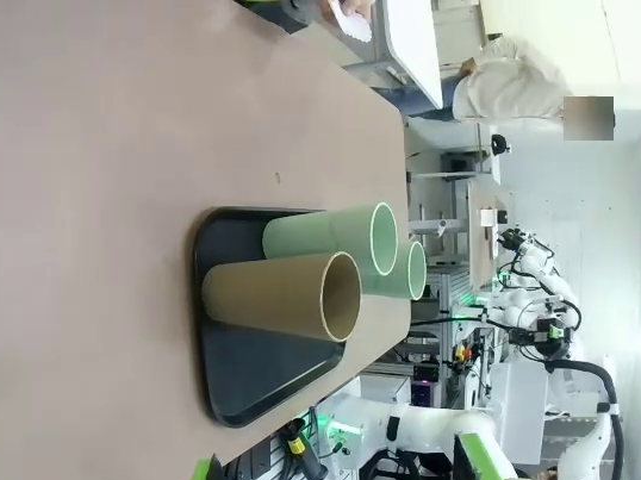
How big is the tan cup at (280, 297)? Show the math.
Actual size ≈ 16.8 cm
Edge pixels: (203, 297), (360, 297)
Size in pixels = 360 − 203 = 157 px
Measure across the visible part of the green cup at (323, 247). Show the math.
Actual size ≈ 16.9 cm
Edge pixels: (266, 256), (397, 237)
Size in pixels = √((397 − 266)² + (256 − 237)²) = 132 px
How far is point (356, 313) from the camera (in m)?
0.44
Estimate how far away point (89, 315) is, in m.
0.33
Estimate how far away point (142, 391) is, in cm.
38.0
